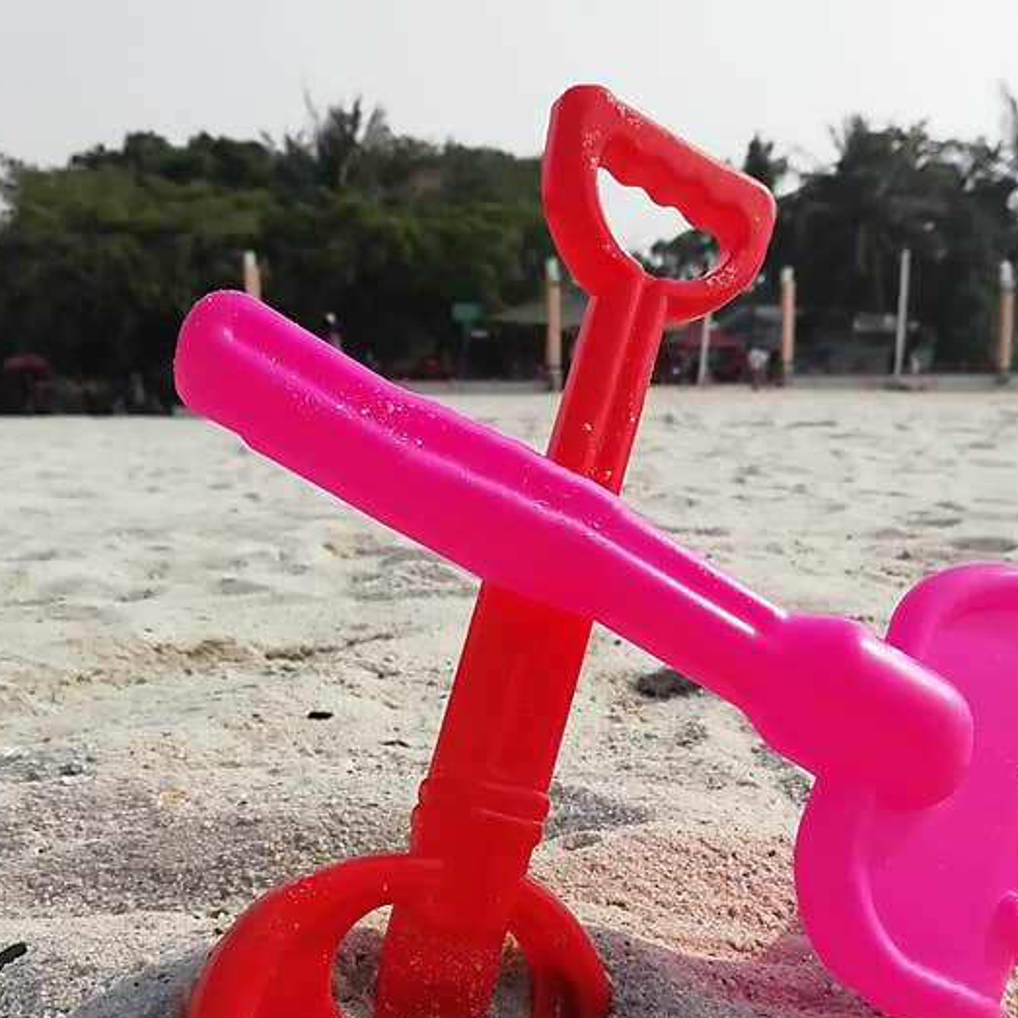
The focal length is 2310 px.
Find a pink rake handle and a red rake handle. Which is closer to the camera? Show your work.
Pink rake handle: at (573, 549), depth ≈ 44.4 cm
Red rake handle: at (664, 181), depth ≈ 49.7 cm
Comparison: 44.4 < 49.7
Closer to the camera: pink rake handle
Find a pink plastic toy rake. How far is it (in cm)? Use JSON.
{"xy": [814, 690], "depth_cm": 45.9}
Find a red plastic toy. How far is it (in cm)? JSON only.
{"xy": [481, 725], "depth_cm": 46.8}
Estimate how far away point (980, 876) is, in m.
0.508
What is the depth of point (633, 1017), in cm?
49.3
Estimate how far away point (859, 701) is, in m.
0.460
